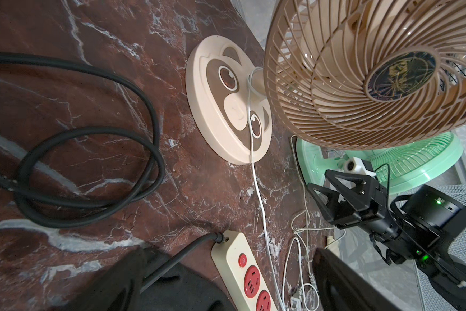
- Please find the distance between the power strip near <232, 254> and the gripper's fingertips. Roughly is fine. Don't use digits.
- fifteen centimetres
